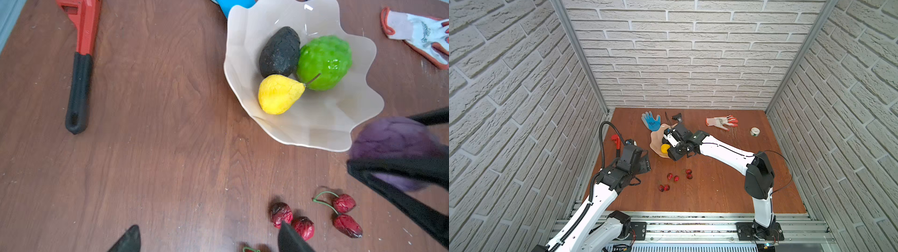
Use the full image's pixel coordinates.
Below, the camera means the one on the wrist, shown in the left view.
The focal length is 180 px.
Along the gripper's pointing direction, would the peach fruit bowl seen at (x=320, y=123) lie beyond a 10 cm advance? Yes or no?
yes
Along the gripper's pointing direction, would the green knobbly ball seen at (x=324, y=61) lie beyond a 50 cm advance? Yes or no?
no
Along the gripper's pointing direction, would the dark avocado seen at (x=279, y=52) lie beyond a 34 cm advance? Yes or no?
no
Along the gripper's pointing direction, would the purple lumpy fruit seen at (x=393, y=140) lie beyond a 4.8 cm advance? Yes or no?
yes
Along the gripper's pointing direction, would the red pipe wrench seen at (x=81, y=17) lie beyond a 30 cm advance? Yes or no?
no
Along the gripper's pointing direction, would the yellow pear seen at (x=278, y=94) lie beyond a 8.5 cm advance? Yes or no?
yes
